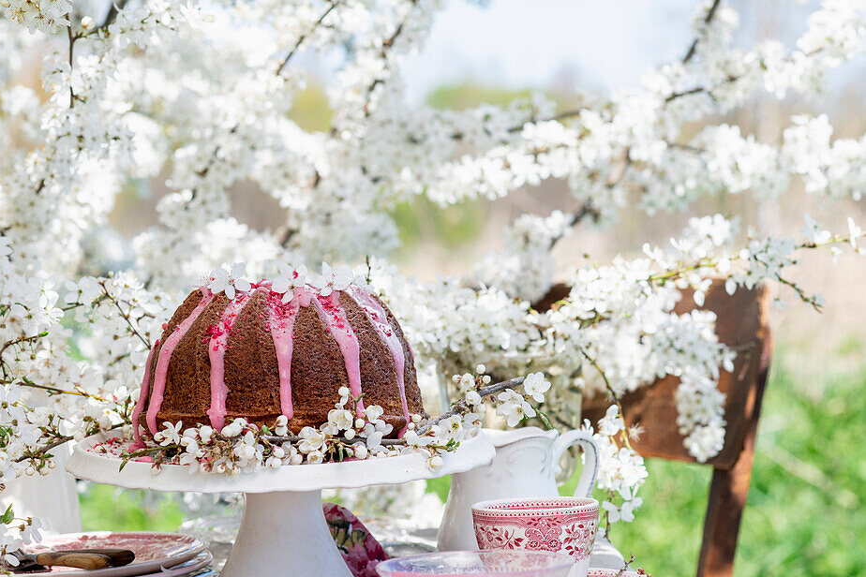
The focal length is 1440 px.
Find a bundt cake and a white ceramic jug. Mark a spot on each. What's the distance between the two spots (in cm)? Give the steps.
Bundt cake: at (276, 360), depth ~ 106.5 cm
White ceramic jug: at (22, 491), depth ~ 125.8 cm
Difference in the image plane ~ 26.0 cm
Depth difference = 125.8 - 106.5 = 19.3 cm
Total distance = sqrt(difference in the image plane**2 + depth difference**2) = sqrt(26.0**2 + 19.3**2) = 32.4 cm
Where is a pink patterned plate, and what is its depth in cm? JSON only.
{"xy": [136, 542], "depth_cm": 121.0}
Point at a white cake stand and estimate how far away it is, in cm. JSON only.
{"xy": [278, 516], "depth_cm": 110.6}
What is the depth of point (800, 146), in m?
1.66
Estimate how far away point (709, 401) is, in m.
1.59
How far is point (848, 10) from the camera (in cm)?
163.3
